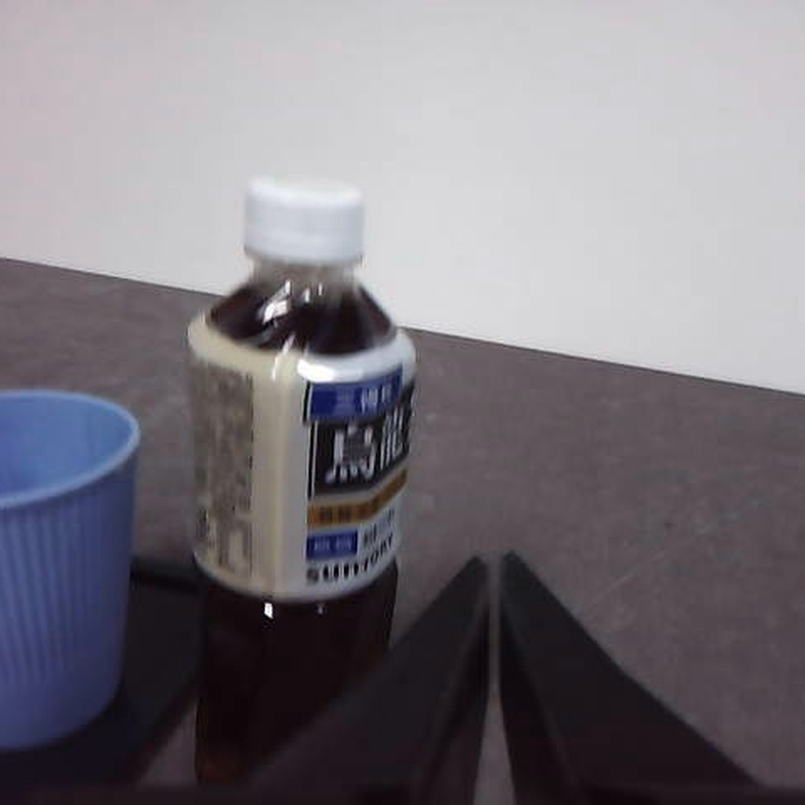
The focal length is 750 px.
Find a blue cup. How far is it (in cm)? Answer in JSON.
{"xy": [34, 462], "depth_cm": 28.4}
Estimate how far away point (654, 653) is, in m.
0.356
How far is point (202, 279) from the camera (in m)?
0.742
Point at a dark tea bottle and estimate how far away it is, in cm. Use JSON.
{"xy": [302, 364], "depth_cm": 18.7}
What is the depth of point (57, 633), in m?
0.245
